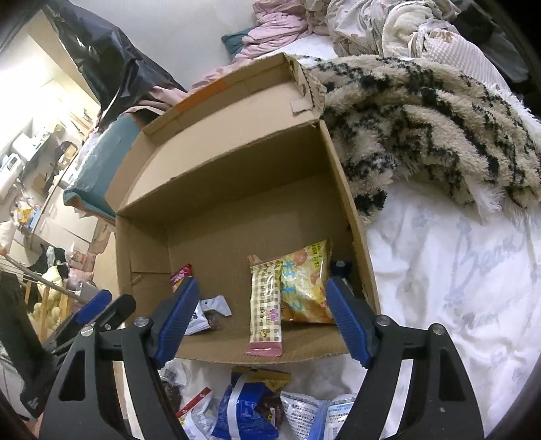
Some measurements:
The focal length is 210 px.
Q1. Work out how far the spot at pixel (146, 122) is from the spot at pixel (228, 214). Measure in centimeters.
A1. 74 centimeters

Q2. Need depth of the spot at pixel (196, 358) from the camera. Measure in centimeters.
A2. 16 centimeters

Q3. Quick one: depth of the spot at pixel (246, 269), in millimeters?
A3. 264 millimeters

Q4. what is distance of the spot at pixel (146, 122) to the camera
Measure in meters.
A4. 0.71 meters

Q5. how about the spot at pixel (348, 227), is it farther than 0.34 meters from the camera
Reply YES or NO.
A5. NO

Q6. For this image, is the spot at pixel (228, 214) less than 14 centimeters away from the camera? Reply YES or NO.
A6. NO

